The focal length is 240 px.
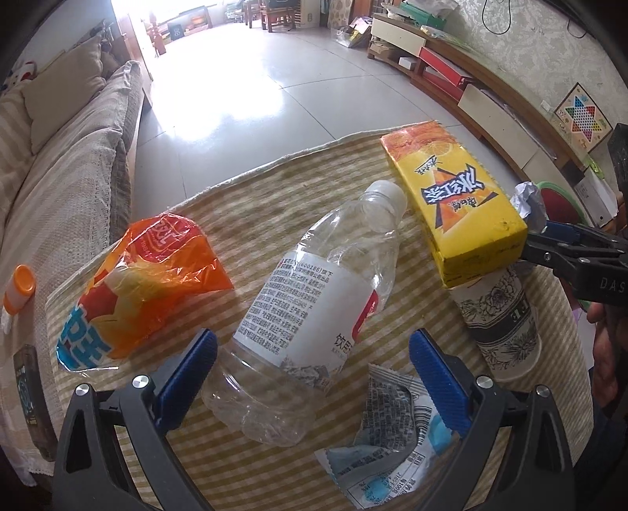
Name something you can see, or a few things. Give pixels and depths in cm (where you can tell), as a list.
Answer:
- clear bottle (309,318)
- low media cabinet (490,98): 71.3 cm

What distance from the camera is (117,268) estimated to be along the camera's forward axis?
102 mm

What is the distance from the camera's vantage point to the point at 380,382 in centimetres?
13.1

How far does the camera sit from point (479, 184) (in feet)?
0.37

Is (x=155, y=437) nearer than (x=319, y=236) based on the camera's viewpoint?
Yes

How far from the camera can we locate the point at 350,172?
7.94 inches

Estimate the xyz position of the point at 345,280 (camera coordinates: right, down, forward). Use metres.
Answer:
(0.014, 0.007, 0.104)

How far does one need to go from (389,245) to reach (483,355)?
116mm

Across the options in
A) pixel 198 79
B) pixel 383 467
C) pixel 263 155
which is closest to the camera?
pixel 383 467

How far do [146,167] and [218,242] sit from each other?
100.7cm

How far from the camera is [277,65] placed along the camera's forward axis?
3.846 feet

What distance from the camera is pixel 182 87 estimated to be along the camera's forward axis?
1.10 meters

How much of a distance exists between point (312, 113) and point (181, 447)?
114.8 cm

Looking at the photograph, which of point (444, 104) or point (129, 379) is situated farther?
point (444, 104)

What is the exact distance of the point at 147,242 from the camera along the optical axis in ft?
0.43

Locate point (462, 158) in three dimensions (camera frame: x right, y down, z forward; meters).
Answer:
(0.097, -0.069, 0.125)

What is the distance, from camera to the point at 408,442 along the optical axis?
9.6 centimetres

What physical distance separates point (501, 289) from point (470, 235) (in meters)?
0.05
